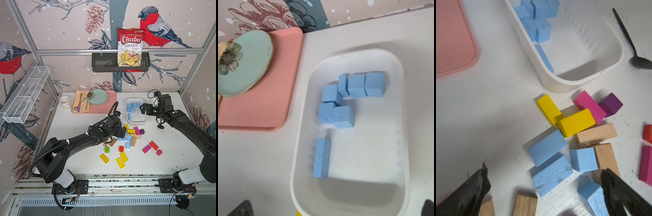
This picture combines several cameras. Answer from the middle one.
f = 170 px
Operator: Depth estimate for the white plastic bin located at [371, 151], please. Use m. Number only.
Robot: 0.279
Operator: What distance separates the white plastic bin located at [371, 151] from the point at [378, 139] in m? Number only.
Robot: 0.023
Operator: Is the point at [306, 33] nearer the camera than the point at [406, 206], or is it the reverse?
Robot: point at [406, 206]
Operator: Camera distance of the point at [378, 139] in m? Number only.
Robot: 0.281
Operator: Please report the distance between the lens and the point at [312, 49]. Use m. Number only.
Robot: 0.423
